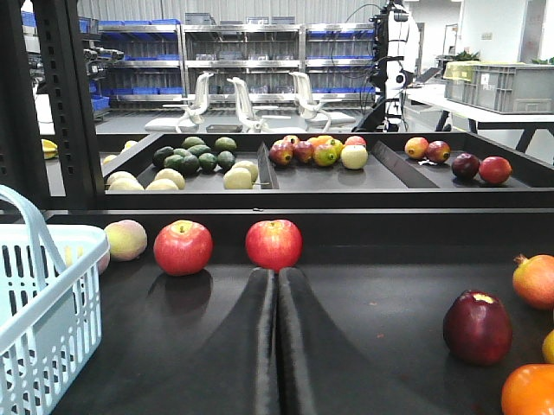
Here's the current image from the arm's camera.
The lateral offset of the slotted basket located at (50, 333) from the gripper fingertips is 0.223 m to the left.
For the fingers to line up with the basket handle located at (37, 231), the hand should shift 0.215 m to the left.
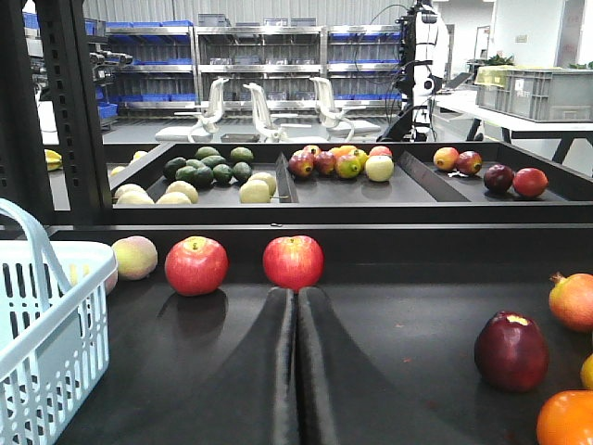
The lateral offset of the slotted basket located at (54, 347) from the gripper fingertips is 0.223 m to the left.
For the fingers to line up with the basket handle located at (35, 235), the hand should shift 0.217 m to the left.
